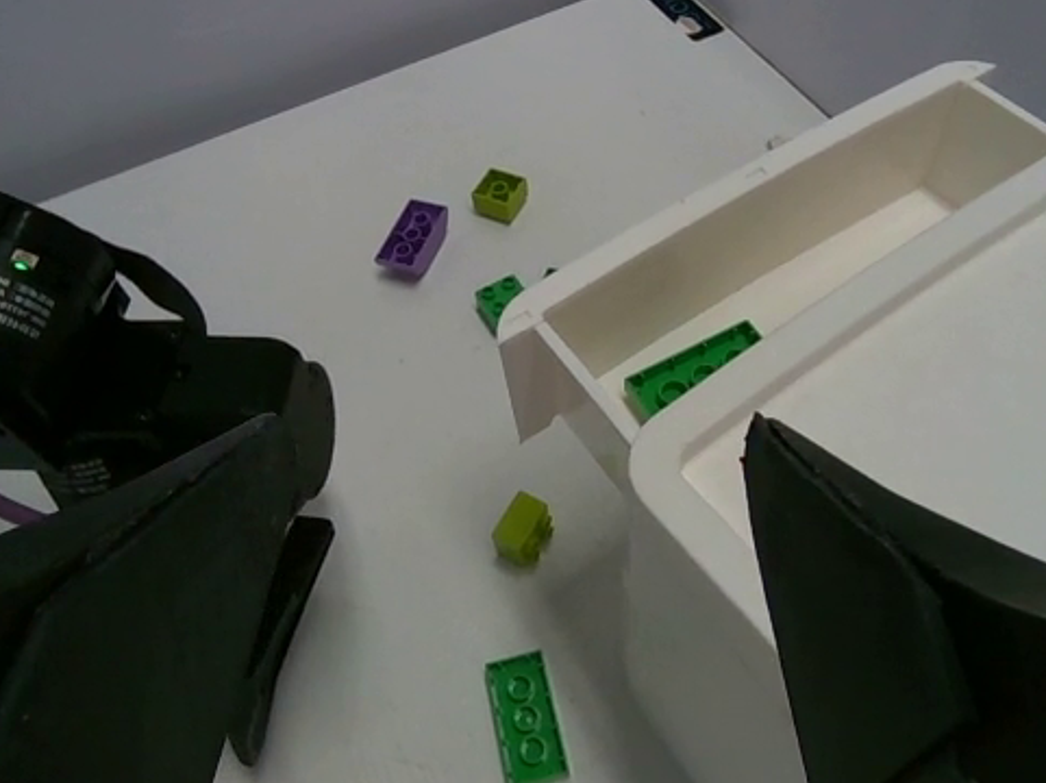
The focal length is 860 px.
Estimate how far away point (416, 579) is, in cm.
50.3
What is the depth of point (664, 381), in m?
0.362
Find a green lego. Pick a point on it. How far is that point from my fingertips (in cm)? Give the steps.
Where the fingertips would meet: pixel (519, 438), depth ≈ 14.9 cm
Green lego: pixel (518, 684), depth ≈ 46.0 cm
Ahead = object depth - fingertip depth = 46.0 - 14.9 = 31.1 cm
Right of the fingertips ≈ -1.4 cm
Down from the fingertips ≈ 16.8 cm
Distance = √(ahead² + right² + down²) = √(31.1² + (-1.4)² + 16.8²) = 35.4 cm
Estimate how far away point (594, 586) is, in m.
0.494
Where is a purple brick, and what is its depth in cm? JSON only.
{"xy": [416, 238], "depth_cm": 63.3}
